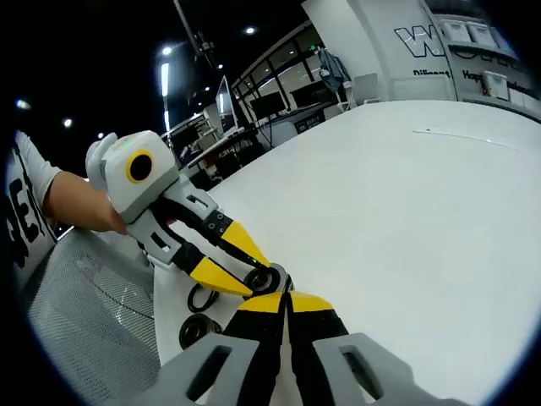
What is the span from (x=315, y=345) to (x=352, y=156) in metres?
0.319

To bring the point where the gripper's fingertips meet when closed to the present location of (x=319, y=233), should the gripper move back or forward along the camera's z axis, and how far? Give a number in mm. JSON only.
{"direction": "forward", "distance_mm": 59}

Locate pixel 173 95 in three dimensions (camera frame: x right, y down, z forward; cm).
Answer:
(-240.5, -255.4, 296.3)

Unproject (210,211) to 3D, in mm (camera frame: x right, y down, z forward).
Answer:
(-63, 4, 156)

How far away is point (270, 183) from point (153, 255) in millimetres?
270

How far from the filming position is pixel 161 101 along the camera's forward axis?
9.664 ft

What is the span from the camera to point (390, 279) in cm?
10.7

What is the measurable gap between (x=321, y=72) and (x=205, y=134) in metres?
2.879

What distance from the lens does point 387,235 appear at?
140 mm

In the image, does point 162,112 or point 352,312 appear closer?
point 352,312

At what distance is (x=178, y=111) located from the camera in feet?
12.135

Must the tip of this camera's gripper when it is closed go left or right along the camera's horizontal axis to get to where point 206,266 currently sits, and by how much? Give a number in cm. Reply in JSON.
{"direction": "left", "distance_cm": 6.1}

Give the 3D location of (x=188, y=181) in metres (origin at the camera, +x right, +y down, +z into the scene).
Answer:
(-0.096, -0.027, 0.172)

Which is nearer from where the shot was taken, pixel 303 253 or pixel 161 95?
pixel 303 253

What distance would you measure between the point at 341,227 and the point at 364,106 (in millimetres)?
952

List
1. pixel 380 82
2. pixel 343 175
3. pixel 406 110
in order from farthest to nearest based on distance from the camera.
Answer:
pixel 380 82 > pixel 406 110 > pixel 343 175

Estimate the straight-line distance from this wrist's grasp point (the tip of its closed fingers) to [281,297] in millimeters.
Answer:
27

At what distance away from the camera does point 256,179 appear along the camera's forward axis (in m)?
0.418

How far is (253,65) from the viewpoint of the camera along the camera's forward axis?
3.307m

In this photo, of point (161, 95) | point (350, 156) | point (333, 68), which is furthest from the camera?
point (161, 95)

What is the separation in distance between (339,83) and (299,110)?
667mm

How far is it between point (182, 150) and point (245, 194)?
366.2 centimetres

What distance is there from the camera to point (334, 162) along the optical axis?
1.041ft

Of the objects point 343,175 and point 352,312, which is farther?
point 343,175

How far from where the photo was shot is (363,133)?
1.322ft

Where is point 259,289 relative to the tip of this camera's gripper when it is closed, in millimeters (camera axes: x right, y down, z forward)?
(-19, 3, 5)

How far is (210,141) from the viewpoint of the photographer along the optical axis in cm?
380.9
